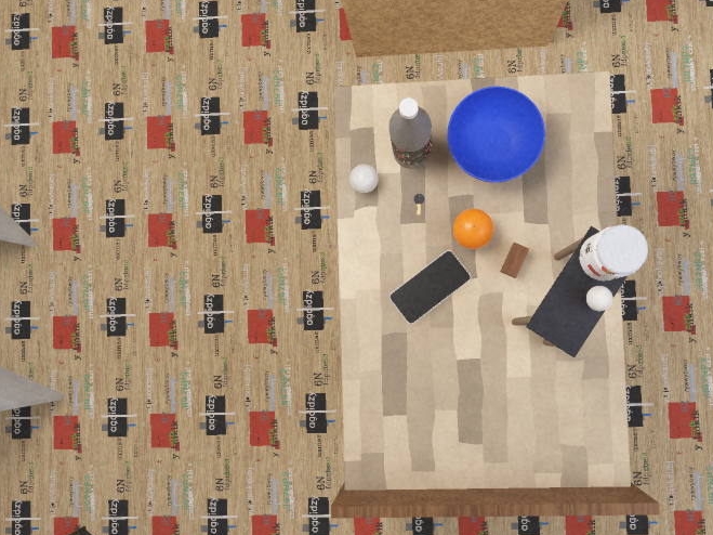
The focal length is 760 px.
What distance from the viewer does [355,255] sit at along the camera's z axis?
1.541 m

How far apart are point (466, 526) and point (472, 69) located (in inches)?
52.92

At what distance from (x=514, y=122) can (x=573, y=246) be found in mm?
337

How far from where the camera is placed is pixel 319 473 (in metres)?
2.243

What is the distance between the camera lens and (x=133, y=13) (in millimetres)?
2411

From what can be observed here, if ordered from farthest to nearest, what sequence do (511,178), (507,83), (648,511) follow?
(507,83)
(511,178)
(648,511)

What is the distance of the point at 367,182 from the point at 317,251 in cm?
82.0

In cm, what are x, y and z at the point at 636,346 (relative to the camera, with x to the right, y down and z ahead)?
(80.7, 22.6, 219.2)

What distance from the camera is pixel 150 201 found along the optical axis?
92.79 inches

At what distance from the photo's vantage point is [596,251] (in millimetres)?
1098

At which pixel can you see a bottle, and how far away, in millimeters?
(410, 134), 1330 millimeters

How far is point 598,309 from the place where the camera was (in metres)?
1.172

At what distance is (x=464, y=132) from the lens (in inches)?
60.08

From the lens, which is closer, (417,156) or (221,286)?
(417,156)

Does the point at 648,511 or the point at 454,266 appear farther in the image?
the point at 454,266

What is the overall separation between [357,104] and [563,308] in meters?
0.626

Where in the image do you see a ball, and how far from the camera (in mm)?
[364,178], 1495 mm

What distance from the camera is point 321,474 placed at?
224.2cm

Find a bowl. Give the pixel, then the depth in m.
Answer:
(496, 134), 1.531 m

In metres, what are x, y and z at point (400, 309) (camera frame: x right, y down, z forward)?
(0.088, 0.083, 1.516)
